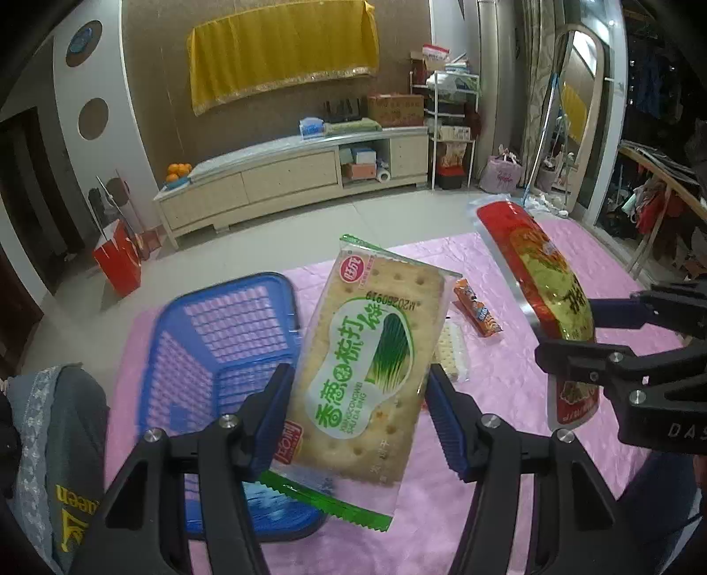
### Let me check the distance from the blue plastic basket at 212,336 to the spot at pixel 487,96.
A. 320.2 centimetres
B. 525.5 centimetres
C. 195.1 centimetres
C

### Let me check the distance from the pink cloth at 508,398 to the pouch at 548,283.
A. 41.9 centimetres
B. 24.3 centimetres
B

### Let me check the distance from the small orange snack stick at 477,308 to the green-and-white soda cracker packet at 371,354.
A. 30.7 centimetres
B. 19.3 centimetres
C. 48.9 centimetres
A

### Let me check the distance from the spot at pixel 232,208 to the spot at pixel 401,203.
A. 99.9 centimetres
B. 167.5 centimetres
A

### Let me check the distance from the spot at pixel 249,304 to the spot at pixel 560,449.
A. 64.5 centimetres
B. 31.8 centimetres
B

